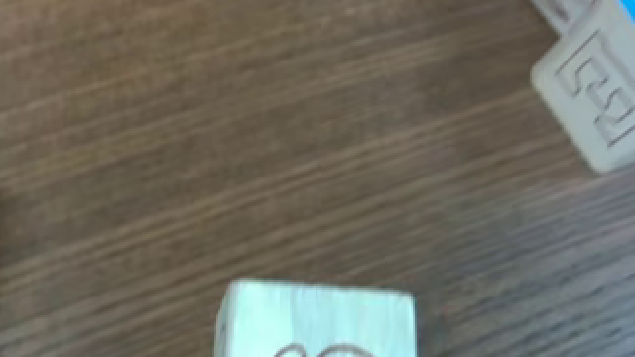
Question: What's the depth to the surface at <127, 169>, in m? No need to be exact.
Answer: Its depth is about 0.14 m.

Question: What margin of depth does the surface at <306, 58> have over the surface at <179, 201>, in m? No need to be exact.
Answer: The surface at <306, 58> sits 0.02 m further back.

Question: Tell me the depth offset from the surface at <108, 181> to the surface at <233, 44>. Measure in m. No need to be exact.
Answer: Close to 0.02 m.

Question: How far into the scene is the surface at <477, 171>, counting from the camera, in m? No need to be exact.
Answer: I'd estimate 0.16 m.

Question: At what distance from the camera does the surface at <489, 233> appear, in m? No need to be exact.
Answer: About 0.15 m.

